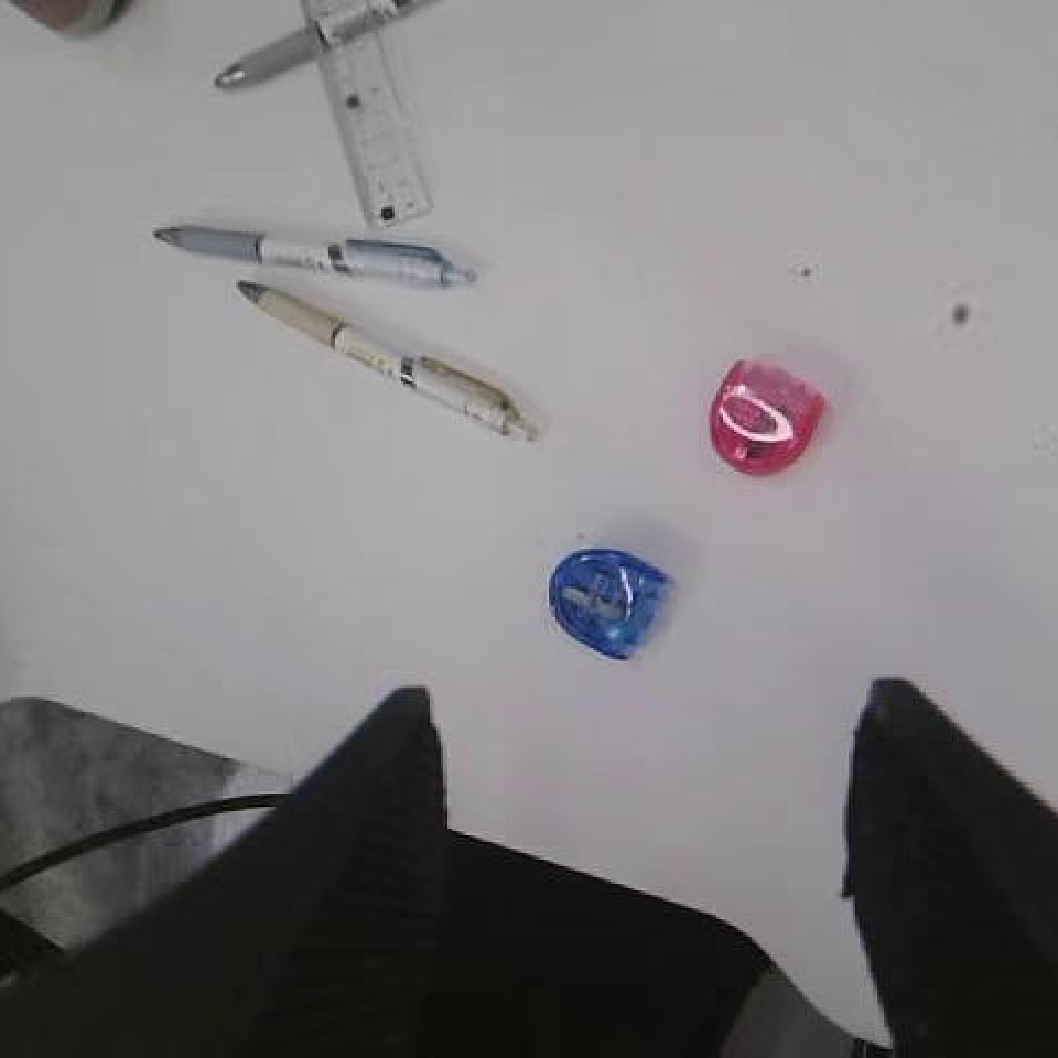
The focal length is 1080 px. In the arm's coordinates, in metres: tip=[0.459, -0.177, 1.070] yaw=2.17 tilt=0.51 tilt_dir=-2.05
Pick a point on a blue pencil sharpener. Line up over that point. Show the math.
Blue pencil sharpener: pixel (605, 594)
Where the gripper would land: (823, 570)
Error right in the image ≈ -0.079 m
Error up in the image ≈ -0.008 m
Image right, in the arm's axes = (cos(yaw), sin(yaw)) = (cos(2.17), sin(2.17)) = (-0.564, 0.826)
Image up, in the arm's axes = (-sin(yaw), cos(yaw)) = (-0.826, -0.564)
Move = error right × image right + error up × image up = -0.079 × (-0.564, 0.826) + (-0.008) × (-0.826, -0.564) = (0.051, -0.061) m
Goal = tip + move = (0.459, -0.177) + (0.051, -0.061) = (0.510, -0.238) m
Length of the move = √(0.051² + (-0.061)²) = 0.080 m
Lined up before moving (within 0.02 m)? 0.080 ≥ 0.02, so no
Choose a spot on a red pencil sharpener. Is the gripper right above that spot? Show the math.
Red pencil sharpener: pixel (765, 413)
Where the gripper would land: (823, 570)
Error right in the image ≈ -0.020 m
Error up in the image ≈ 0.058 m
Image right, in the arm's axes = (cos(yaw), sin(yaw)) = (cos(2.17), sin(2.17)) = (-0.564, 0.826)
Image up, in the arm's axes = (-sin(yaw), cos(yaw)) = (-0.826, -0.564)
Move = error right × image right + error up × image up = -0.020 × (-0.564, 0.826) + 0.058 × (-0.826, -0.564) = (-0.037, -0.049) m
Goal = tip + move = (0.459, -0.177) + (-0.037, -0.049) = (0.422, -0.226) m
Length of the move = √((-0.037)² + (-0.049)²) = 0.061 m
Lined up (within 0.02 m)? 0.061 ≥ 0.02, so no
